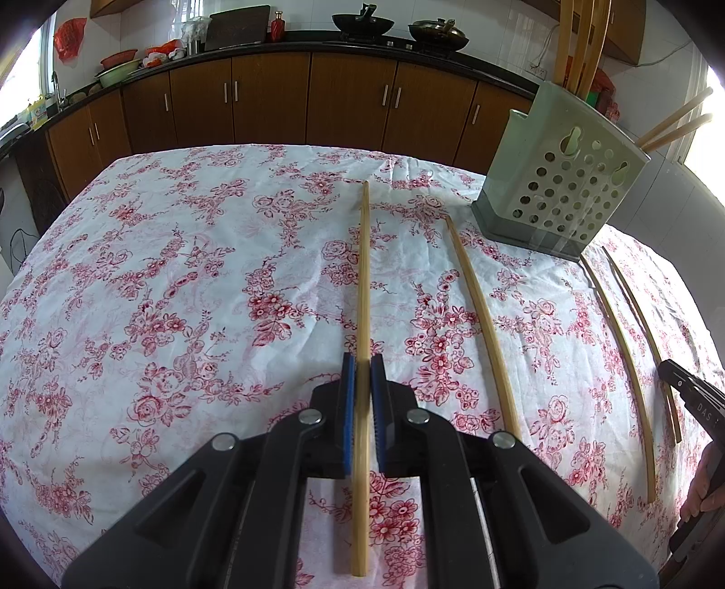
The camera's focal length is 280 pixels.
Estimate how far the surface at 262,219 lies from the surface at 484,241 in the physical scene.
approximately 18.0 cm
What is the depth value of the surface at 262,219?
approximately 19.3 cm
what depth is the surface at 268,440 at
approximately 6.1 cm
